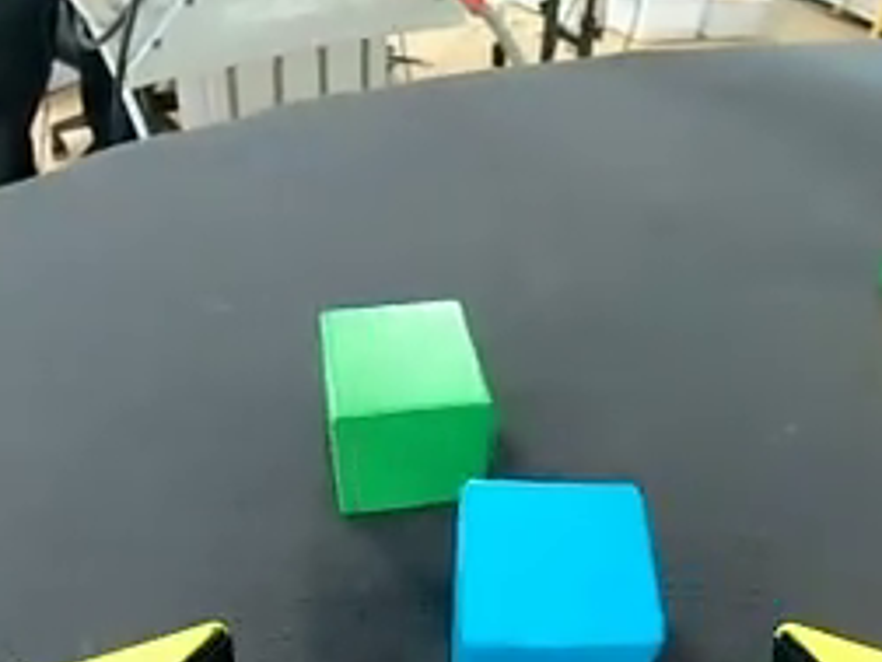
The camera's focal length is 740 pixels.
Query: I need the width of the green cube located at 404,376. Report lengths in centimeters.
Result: 2.9 cm.
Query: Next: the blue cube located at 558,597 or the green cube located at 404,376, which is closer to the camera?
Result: The blue cube.
